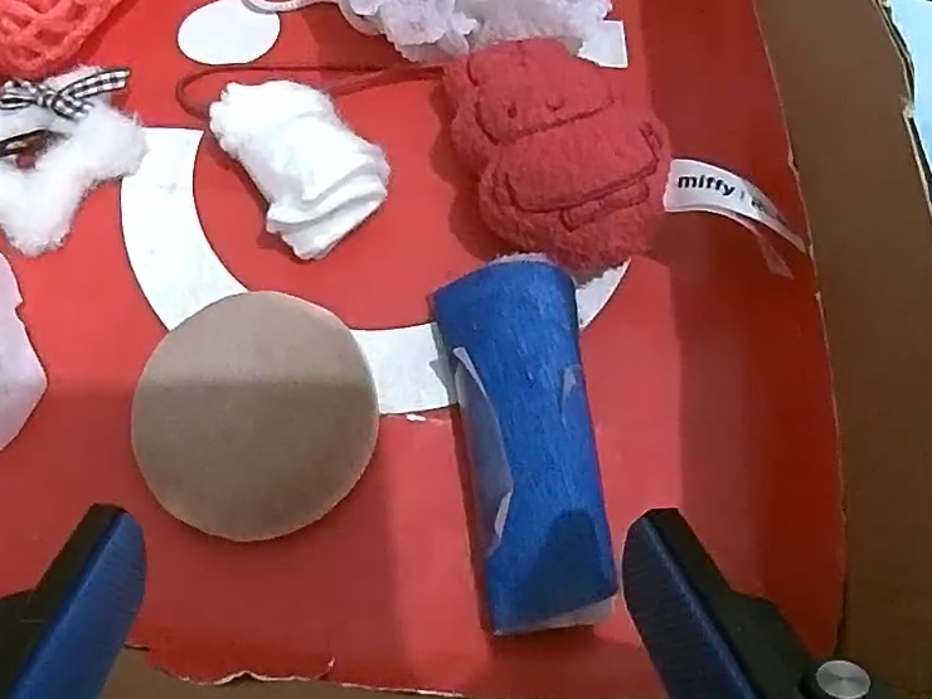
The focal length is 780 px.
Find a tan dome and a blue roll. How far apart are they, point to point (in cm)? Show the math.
Tan dome: at (255, 412), depth ≈ 16.0 cm
Blue roll: at (525, 445), depth ≈ 14.3 cm
Offset across the image ≈ 5.4 cm
Depth offset = 16.0 − 14.3 = 1.7 cm
Straight-line distance = √(offset across the image² + depth offset²) = √(5.4² + 1.7²) = 5.7 cm
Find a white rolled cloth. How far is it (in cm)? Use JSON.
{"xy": [304, 168], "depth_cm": 17.0}
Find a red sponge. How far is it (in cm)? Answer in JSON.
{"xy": [554, 154], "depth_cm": 15.6}
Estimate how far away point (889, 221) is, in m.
0.109
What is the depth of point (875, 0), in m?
0.111
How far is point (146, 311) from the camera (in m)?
0.181
